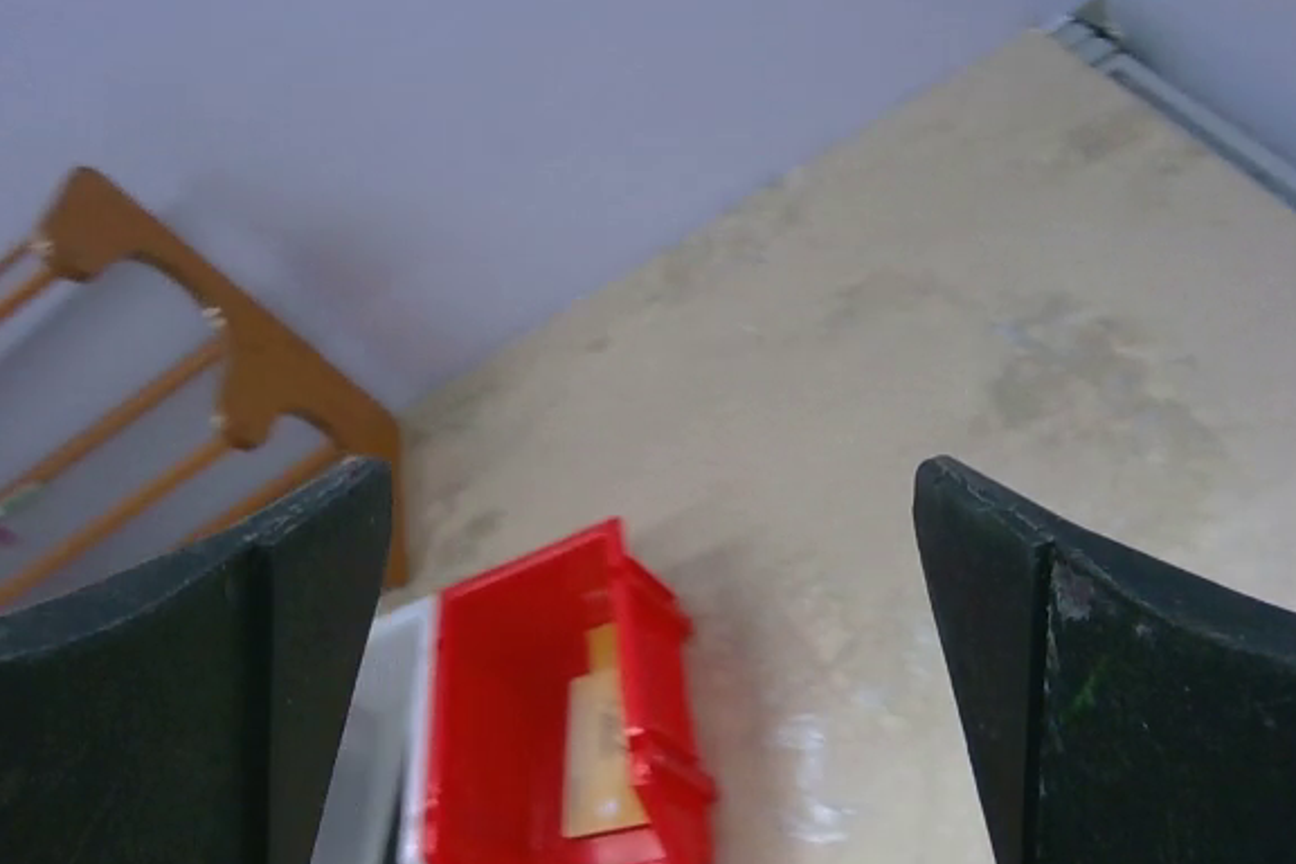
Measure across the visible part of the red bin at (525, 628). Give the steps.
True span ≈ 12.7 cm
Opposite edges: (433, 715), (689, 715)
Apparent span = 689 - 433 = 256 px
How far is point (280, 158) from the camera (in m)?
0.623
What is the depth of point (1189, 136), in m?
0.517
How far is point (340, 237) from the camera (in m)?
0.674
